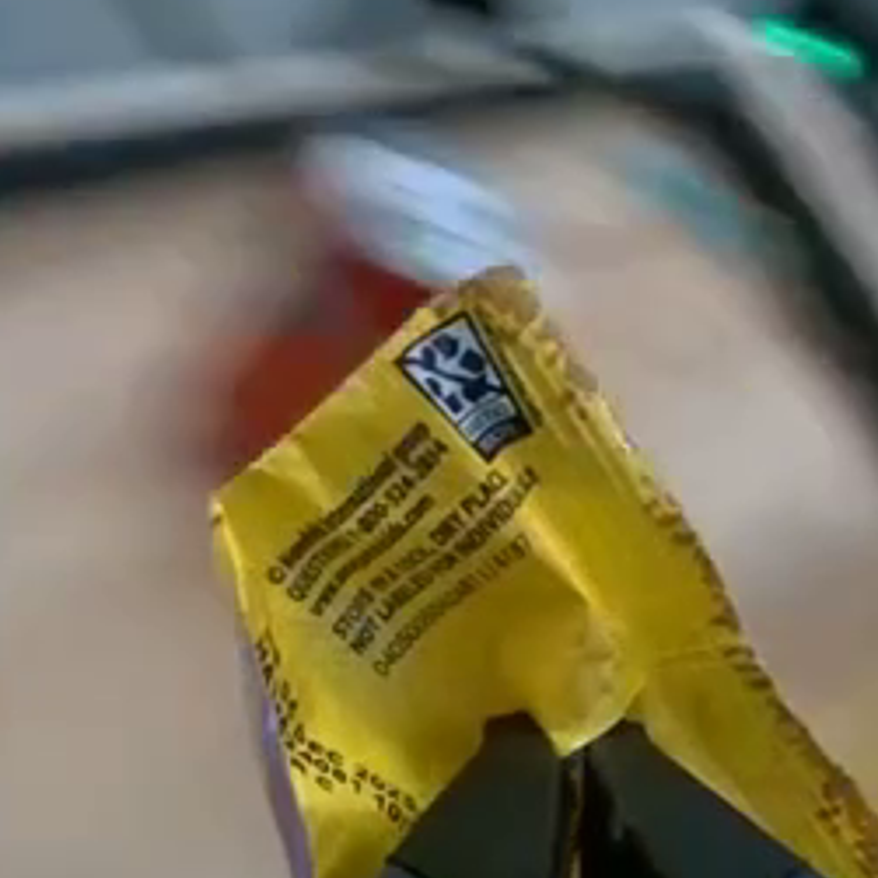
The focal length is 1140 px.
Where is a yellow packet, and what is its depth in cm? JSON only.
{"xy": [470, 571], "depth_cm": 11.2}
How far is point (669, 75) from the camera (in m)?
0.647
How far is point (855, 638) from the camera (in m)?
0.555
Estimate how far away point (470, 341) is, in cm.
11.7
